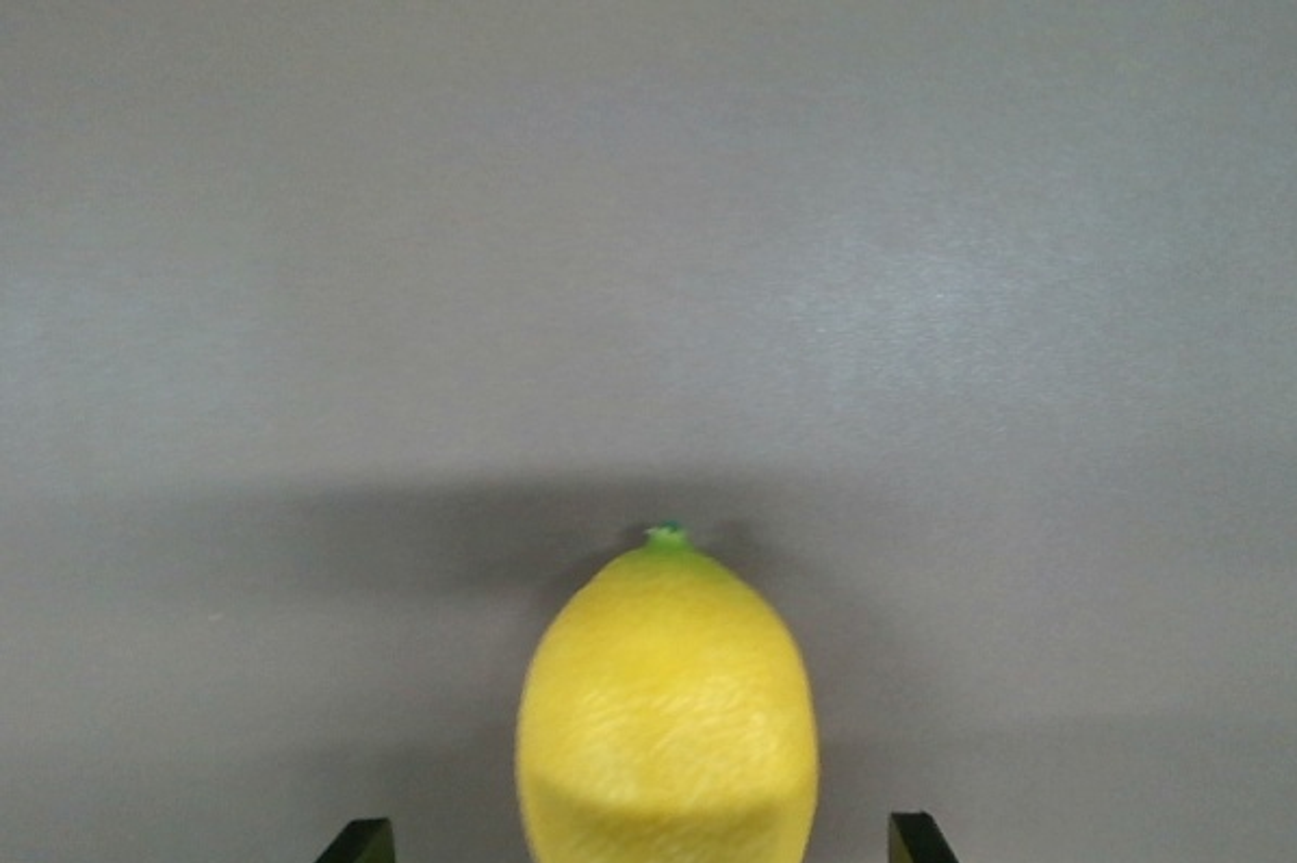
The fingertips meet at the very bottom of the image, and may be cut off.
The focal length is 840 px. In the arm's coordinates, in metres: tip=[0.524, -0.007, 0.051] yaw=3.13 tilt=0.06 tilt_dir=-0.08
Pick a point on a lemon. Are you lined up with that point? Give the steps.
Lemon: pixel (669, 749)
Going straight down, the gripper lands at: (644, 829)
Offset right in the image ≈ 0.005 m
Offset up in the image ≈ 0.017 m
Image right, in the arm's axes = (cos(yaw), sin(yaw)) = (cos(3.13), sin(3.13)) = (-1.000, 0.012)
Image up, in the arm's axes = (-sin(yaw), cos(yaw)) = (-0.012, -1.000)
Move = offset right × image right + offset up × image up = 0.005 × (-1.000, 0.012) + 0.017 × (-0.012, -1.000) = (-0.005, -0.017) m
Target = tip + move = (0.524, -0.007) + (-0.005, -0.017) = (0.519, -0.024) m
Distance to move = √((-0.005)² + (-0.017)²) = 0.018 m
Lined up (within 0.02 m)? 0.018 < 0.02, so yes
